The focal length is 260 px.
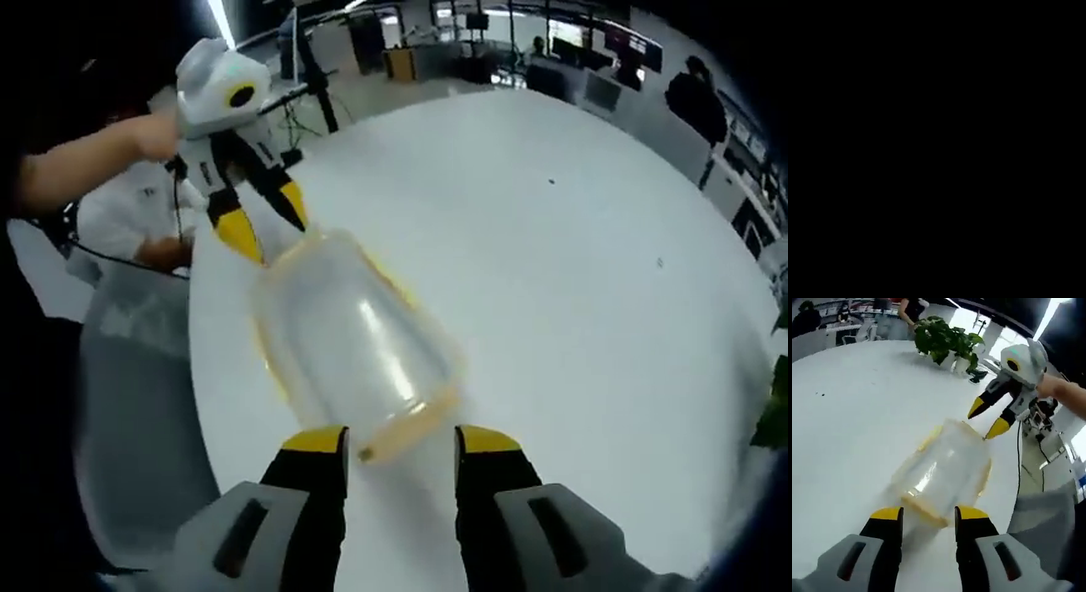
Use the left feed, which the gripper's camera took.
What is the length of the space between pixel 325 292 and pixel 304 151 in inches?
17.69

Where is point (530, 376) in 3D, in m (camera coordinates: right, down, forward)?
(0.117, 0.064, 0.201)

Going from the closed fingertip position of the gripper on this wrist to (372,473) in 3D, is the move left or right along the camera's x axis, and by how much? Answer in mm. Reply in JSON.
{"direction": "left", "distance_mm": 31}

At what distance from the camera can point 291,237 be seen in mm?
348

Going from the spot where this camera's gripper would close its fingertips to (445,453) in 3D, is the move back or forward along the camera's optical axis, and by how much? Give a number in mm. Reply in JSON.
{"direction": "forward", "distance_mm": 56}

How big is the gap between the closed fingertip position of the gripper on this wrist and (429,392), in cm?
8.8

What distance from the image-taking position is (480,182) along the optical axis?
1.130ft

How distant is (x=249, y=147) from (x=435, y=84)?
14.482ft

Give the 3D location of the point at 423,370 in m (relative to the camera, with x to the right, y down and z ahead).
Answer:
(0.023, 0.059, 0.223)

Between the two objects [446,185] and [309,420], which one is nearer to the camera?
[309,420]

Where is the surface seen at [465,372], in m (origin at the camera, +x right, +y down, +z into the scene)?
(0.059, 0.059, 0.215)

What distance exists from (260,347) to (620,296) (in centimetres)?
41.6

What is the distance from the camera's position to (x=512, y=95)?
609 mm

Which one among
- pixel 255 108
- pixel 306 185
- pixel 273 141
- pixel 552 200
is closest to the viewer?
pixel 255 108

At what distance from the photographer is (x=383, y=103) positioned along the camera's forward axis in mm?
2681

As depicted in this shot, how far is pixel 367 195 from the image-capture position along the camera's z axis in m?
0.366

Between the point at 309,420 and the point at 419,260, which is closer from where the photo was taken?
the point at 309,420

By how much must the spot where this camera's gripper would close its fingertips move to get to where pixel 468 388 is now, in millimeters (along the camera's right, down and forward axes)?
(49, 16, 80)

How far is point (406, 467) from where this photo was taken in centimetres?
18.2

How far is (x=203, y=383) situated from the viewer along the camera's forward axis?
0.252 m

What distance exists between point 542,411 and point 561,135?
57.9 centimetres

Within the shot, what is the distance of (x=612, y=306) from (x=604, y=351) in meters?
0.057

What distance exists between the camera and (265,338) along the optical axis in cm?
26.9

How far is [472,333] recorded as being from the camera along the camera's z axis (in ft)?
0.762

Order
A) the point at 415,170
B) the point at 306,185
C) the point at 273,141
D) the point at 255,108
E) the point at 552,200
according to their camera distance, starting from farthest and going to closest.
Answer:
the point at 306,185 → the point at 415,170 → the point at 552,200 → the point at 273,141 → the point at 255,108

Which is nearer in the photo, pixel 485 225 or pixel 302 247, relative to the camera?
pixel 485 225

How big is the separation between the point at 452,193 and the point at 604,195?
0.877 ft
